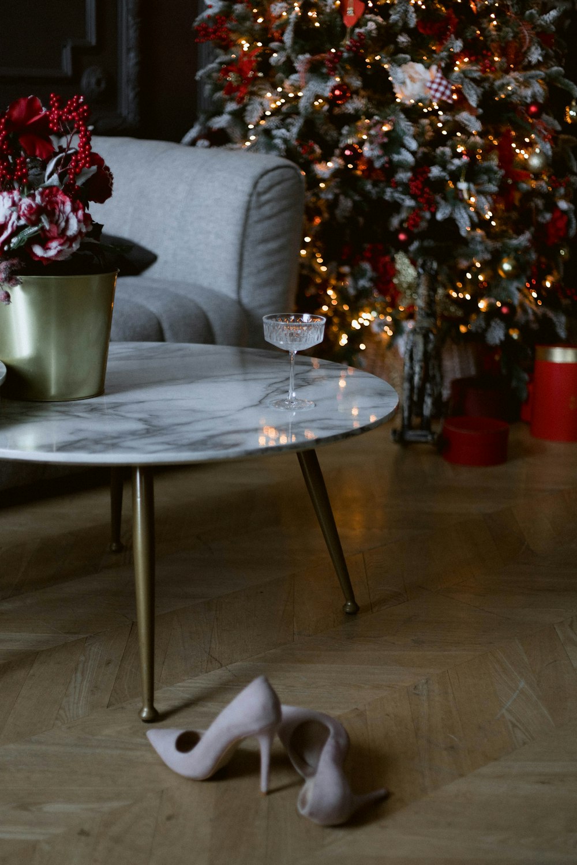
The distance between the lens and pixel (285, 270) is 3.9 m.
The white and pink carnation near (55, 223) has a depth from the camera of 2.6 m.
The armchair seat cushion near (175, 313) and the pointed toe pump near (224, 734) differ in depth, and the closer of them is the pointed toe pump.
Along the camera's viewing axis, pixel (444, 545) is 3.3 m out.
